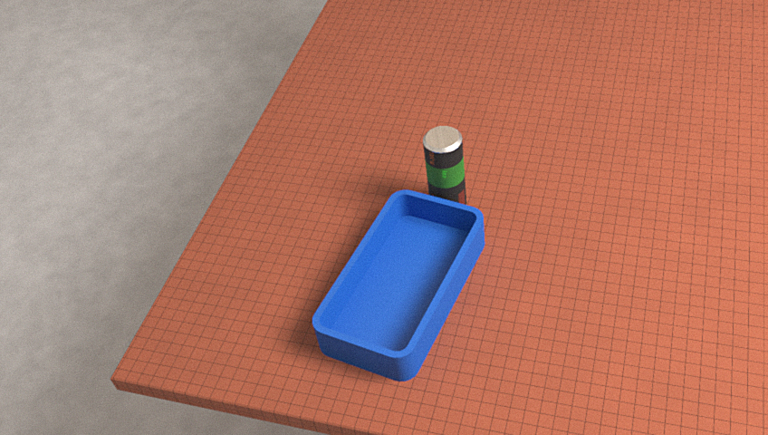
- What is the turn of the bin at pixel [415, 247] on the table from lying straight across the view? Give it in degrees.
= 64
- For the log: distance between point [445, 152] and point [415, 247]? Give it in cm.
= 14.3
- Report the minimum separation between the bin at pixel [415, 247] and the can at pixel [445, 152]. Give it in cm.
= 0.9
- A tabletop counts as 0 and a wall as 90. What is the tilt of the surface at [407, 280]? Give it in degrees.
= 0
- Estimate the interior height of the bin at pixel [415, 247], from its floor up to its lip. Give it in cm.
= 4.3
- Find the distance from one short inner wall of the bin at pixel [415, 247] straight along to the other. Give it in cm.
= 24.3
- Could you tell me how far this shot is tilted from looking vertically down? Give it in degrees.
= 44
